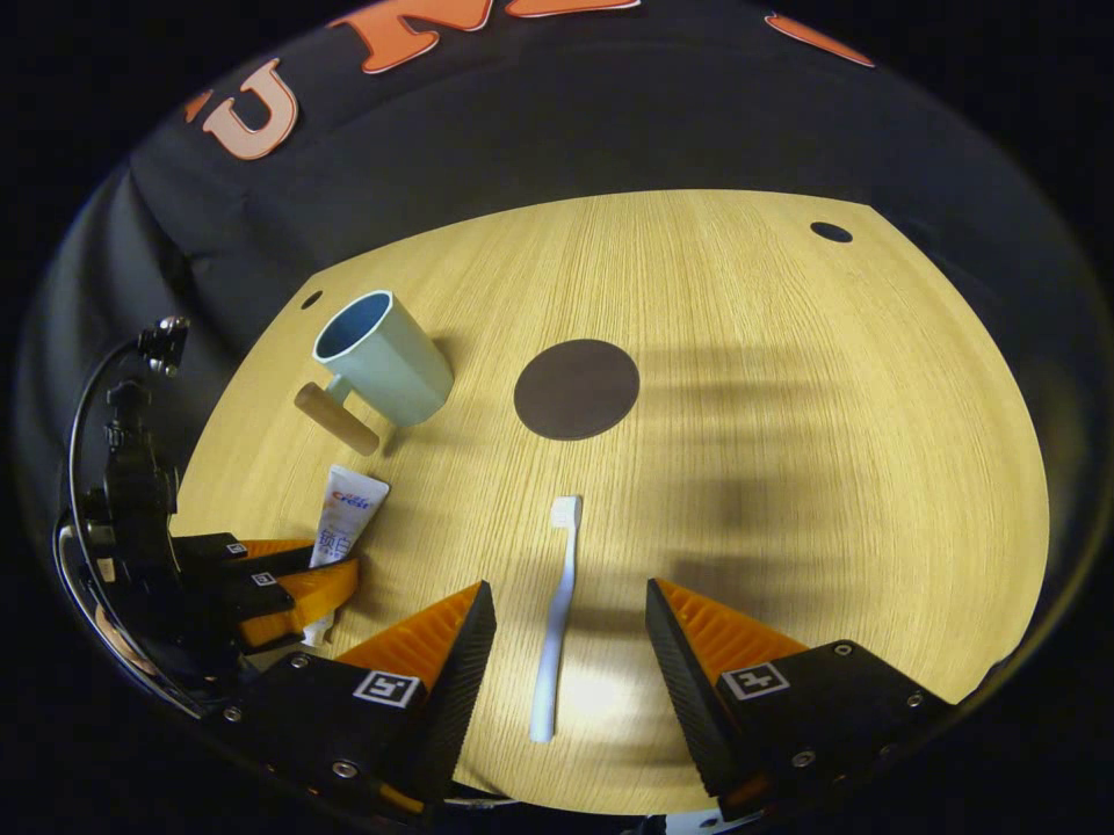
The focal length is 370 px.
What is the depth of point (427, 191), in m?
0.46
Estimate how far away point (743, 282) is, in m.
0.28
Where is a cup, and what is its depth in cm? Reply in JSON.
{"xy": [377, 351], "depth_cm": 23.1}
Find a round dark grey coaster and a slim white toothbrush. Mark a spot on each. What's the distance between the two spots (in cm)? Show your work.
Round dark grey coaster: at (579, 378), depth ≈ 27.3 cm
Slim white toothbrush: at (569, 502), depth ≈ 22.2 cm
Difference in the image plane ≈ 9.4 cm
Depth difference = 27.3 - 22.2 = 5.1 cm
Distance = sqrt(difference in the image plane^2 + depth difference^2) = sqrt(9.4^2 + 5.1^2) = 10.7 cm
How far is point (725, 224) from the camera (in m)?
0.33
